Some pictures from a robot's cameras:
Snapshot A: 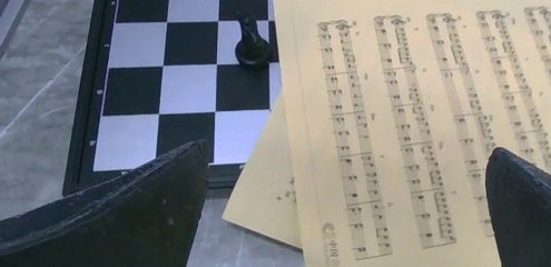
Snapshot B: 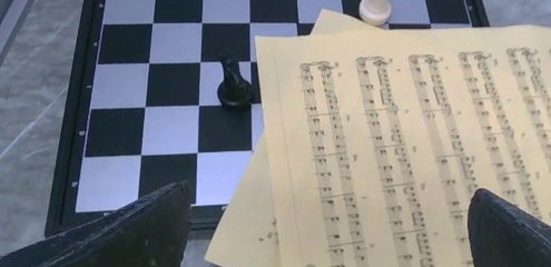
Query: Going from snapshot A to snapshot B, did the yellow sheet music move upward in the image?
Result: No.
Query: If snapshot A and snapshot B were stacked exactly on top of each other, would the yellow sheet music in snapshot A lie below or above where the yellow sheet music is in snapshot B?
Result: Above.
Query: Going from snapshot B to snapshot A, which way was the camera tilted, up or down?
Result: Down.
